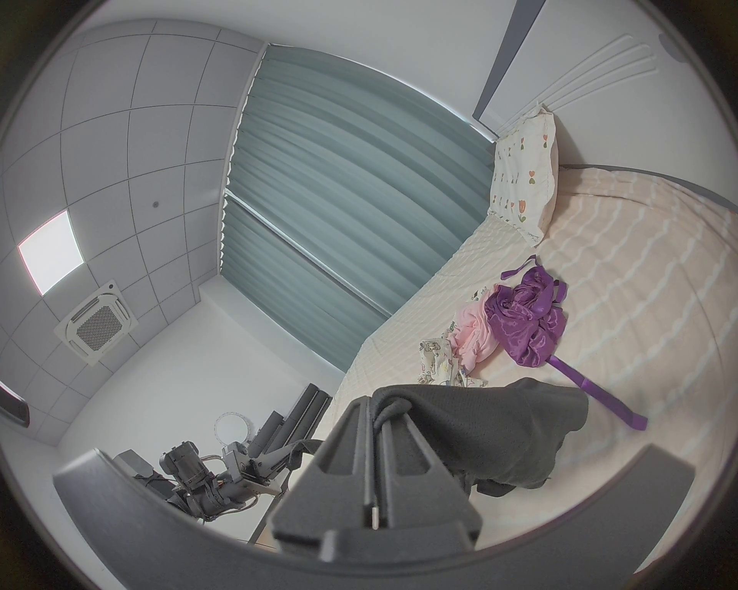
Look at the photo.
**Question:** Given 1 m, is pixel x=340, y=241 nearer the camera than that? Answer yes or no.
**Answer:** No.

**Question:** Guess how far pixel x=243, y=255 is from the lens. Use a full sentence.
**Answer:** The depth of pixel x=243, y=255 is 2.53 m.

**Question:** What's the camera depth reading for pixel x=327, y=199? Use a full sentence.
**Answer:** Looking through the camera, pixel x=327, y=199 is about 1.71 m away.

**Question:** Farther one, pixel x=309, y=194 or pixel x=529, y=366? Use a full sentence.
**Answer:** When pixel x=309, y=194 and pixel x=529, y=366 are compared by camera distance, the farther is pixel x=309, y=194.

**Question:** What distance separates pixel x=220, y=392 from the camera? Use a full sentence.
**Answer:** The depth of pixel x=220, y=392 is 2.26 m.

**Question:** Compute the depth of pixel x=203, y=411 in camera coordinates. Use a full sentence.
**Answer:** Pixel x=203, y=411 lies at roughly 1.99 m from the camera.

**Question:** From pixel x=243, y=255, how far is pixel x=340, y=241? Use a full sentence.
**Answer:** The estimated distance from pixel x=340, y=241 to pixel x=243, y=255 is 1.63 m.

